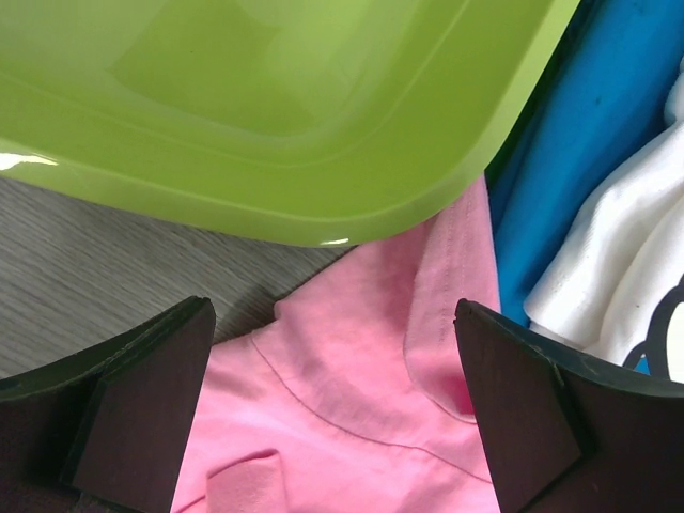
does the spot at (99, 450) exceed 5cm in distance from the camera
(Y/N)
Y.
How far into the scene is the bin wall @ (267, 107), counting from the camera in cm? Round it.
18cm.
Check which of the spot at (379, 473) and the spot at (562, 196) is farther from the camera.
The spot at (379, 473).
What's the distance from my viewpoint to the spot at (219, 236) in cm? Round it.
18cm.
